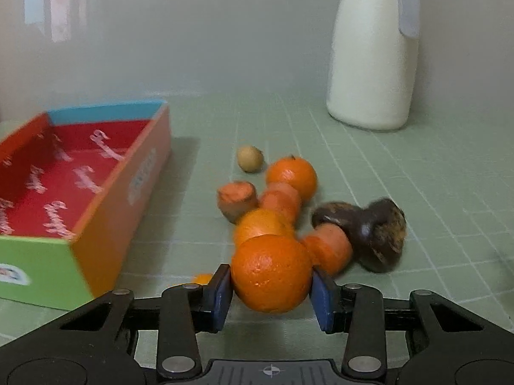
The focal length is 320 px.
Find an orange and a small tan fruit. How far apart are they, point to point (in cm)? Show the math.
Orange: pixel (271, 267), depth ≈ 13.2 cm
Small tan fruit: pixel (249, 158), depth ≈ 30.5 cm
Gap across the image ≈ 7.0 cm
Depth gap = 30.5 - 13.2 = 17.3 cm
Distance = √(gap across the image² + depth gap²) = √(7.0² + 17.3²) = 18.7 cm
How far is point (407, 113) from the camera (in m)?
0.451
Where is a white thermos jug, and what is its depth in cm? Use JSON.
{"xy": [374, 49], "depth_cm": 38.0}
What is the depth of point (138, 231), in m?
0.233
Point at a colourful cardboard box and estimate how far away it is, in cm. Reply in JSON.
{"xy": [39, 222], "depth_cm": 22.4}
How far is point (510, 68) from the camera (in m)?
0.500
